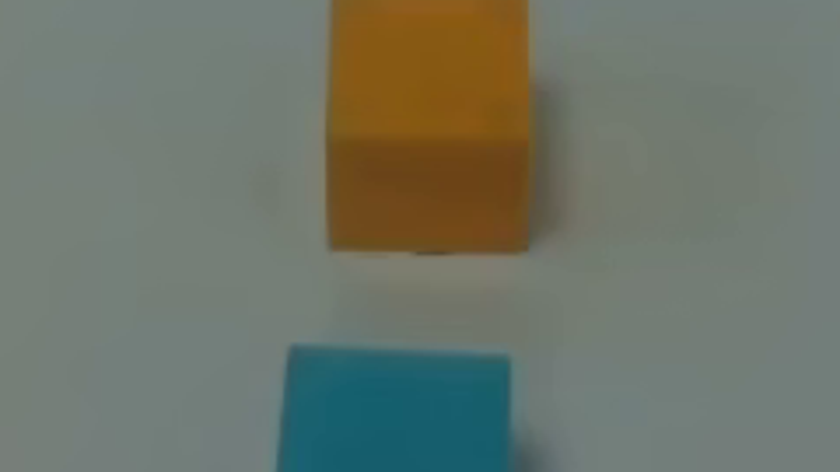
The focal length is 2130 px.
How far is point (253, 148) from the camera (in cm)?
45.9
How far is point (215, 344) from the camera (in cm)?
42.8
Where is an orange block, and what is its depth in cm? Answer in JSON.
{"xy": [425, 57], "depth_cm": 42.6}
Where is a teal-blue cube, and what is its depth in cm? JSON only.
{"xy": [397, 463], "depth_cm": 37.1}
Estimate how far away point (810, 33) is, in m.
0.48
